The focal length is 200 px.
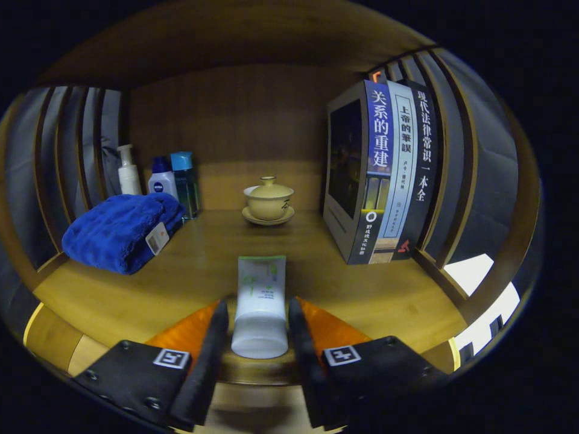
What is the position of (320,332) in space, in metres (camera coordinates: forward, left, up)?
(0.091, -0.020, -0.072)

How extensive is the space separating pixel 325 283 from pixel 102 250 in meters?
0.266

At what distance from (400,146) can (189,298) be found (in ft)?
0.926

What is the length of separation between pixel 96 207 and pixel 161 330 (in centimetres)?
27.9

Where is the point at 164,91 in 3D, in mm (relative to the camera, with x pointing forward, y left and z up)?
(269, 243, 313)

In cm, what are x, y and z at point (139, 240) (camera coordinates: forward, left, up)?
(18.9, 18.1, -3.1)

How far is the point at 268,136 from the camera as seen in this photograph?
347 mm

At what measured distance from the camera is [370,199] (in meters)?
0.198

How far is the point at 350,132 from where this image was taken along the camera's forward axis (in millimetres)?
219

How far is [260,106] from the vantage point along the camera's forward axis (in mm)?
319

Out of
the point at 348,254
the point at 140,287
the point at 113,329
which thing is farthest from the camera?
the point at 348,254

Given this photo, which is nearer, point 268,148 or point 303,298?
point 303,298

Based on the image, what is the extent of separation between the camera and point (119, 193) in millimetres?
309

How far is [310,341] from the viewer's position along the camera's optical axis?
0.082m

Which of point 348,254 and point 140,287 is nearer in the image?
point 140,287

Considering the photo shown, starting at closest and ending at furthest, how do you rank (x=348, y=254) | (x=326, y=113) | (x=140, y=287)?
(x=140, y=287), (x=348, y=254), (x=326, y=113)

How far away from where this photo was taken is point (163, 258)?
0.726 ft

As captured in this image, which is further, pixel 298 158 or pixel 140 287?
pixel 298 158

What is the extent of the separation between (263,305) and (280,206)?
0.213 m

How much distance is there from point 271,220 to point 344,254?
0.139 meters

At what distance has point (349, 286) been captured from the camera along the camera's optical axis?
0.647ft

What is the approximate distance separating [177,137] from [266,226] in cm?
27.7

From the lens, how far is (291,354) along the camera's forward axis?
11.4 cm
